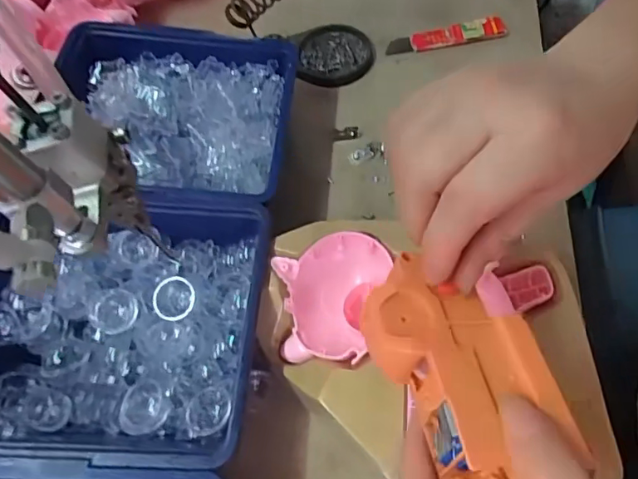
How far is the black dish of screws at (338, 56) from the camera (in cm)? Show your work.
Edge pixels: (298, 56), (375, 56)
Physical size: about 6.8 cm
Size in pixels = 375 - 298 = 77 px
Focal length: about 510 px
Depth = focal length * physical size / size in pixels = 510 * 6.8 / 77 = 45.0 cm
